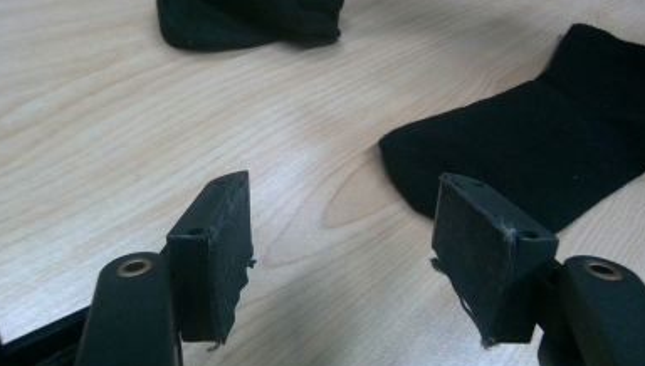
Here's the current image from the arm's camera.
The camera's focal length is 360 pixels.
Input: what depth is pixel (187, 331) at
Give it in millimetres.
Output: 72 millimeters
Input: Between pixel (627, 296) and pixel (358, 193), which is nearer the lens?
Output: pixel (627, 296)
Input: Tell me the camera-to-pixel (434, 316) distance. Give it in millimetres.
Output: 130 millimeters
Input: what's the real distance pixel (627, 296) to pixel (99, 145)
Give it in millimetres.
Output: 169 millimeters
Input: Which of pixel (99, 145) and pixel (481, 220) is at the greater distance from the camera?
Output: pixel (99, 145)
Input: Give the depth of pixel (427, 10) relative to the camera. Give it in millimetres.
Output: 284 millimeters
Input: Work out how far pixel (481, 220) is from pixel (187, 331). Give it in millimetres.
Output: 66 millimeters
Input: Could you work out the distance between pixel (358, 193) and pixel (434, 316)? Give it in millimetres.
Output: 57 millimeters
